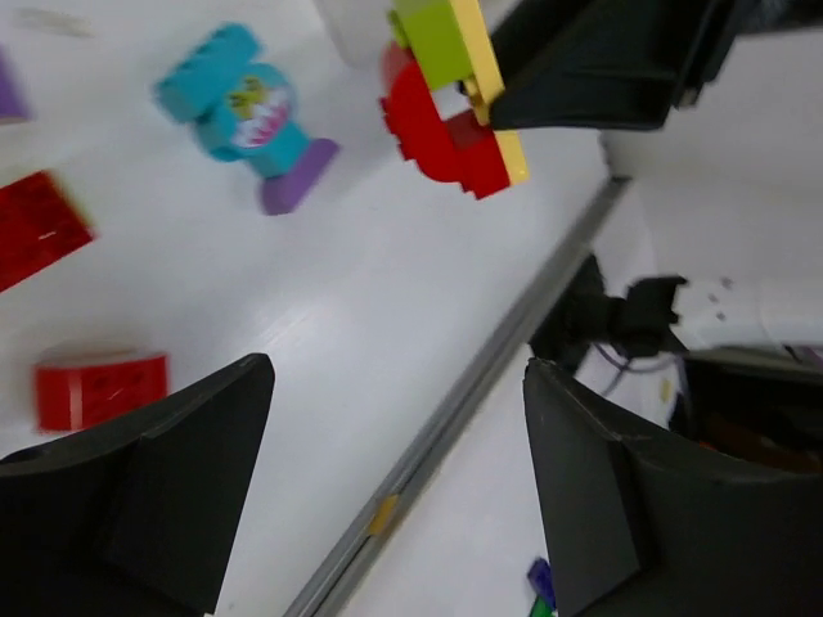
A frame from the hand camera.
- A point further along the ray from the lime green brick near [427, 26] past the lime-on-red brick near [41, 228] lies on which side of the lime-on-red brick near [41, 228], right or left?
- left
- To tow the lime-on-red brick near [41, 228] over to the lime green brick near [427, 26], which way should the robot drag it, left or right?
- right
